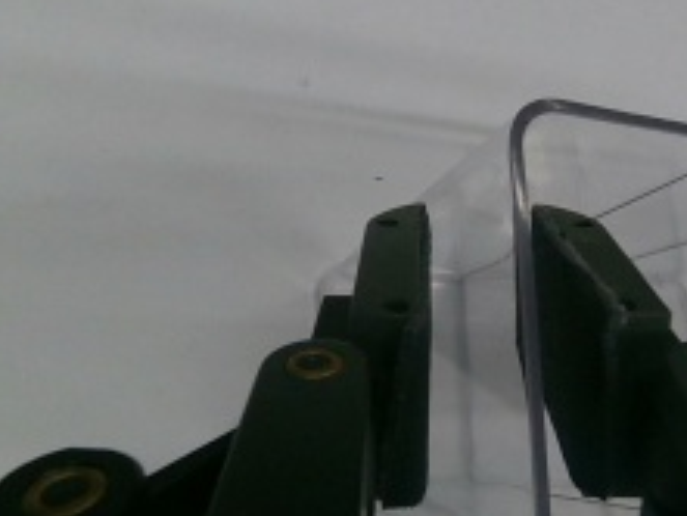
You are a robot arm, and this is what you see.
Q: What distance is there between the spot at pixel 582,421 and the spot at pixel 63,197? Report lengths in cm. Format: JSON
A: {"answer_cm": 13.2}
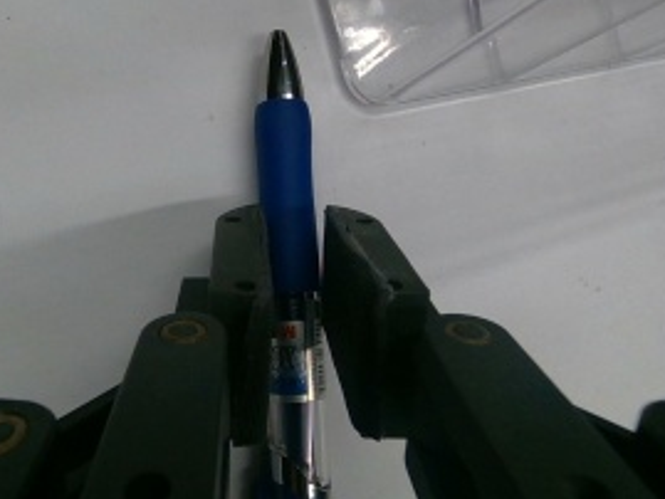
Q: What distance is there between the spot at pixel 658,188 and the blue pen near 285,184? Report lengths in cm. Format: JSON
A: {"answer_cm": 11.4}
